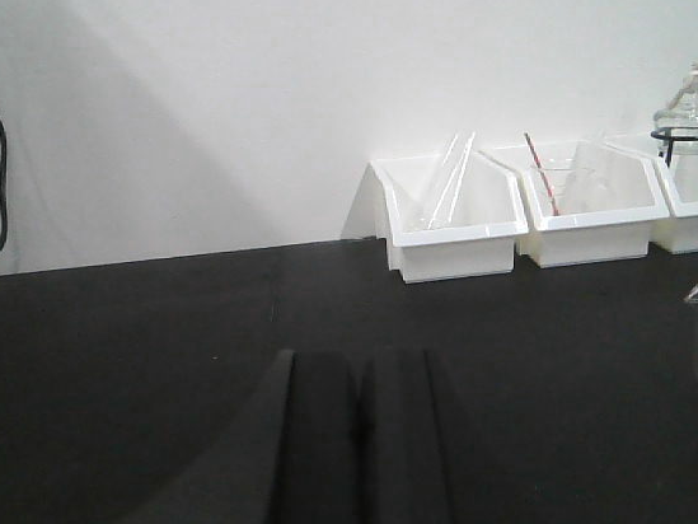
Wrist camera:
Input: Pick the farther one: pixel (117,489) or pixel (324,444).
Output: pixel (117,489)
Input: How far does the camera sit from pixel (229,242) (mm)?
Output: 903
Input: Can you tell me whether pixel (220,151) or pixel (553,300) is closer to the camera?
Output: pixel (553,300)
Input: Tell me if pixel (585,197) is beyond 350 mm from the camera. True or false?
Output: True.
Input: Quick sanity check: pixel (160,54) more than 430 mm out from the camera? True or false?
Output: True.
